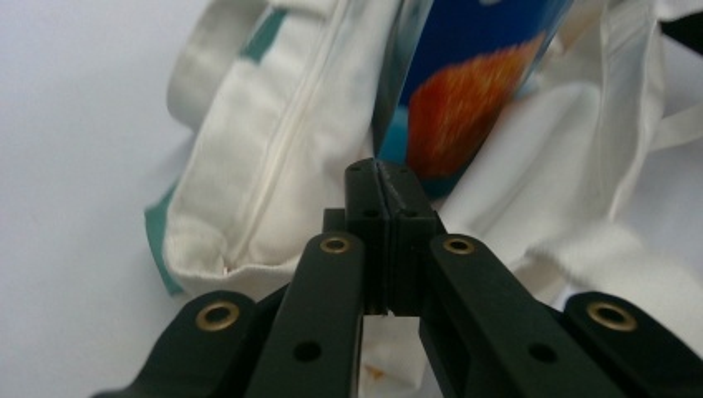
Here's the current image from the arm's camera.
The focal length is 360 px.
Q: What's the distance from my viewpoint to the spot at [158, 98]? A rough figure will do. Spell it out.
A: Nine inches
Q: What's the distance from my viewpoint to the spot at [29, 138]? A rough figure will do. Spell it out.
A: Eight inches
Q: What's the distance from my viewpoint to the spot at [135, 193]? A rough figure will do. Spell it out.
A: Eight inches
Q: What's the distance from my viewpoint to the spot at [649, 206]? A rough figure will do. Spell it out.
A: Ten inches
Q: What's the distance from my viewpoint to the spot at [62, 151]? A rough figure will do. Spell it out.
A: Eight inches
